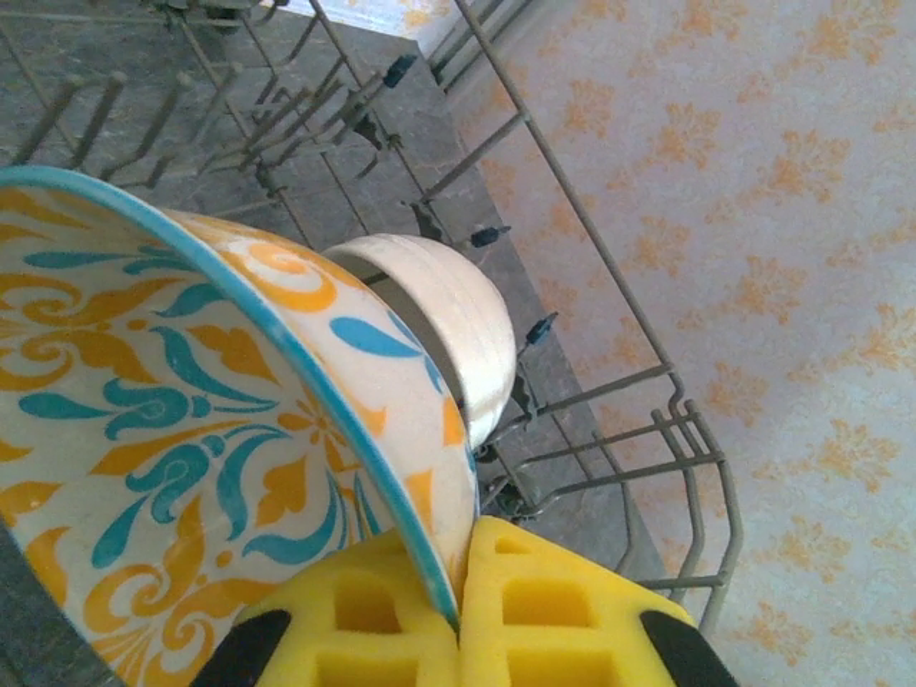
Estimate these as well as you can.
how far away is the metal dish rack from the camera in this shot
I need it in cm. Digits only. 37.8
